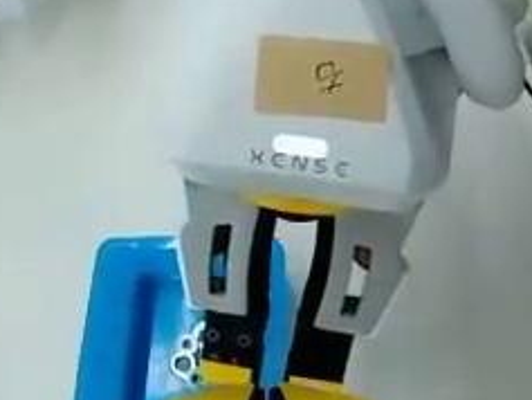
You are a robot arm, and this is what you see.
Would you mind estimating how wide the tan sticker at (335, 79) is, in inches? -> 0.6 in
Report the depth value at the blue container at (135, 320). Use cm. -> 31.2 cm
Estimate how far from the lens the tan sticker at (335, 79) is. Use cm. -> 8.8 cm
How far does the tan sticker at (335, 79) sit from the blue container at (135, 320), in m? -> 0.275 m
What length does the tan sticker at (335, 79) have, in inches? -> 1.0 in
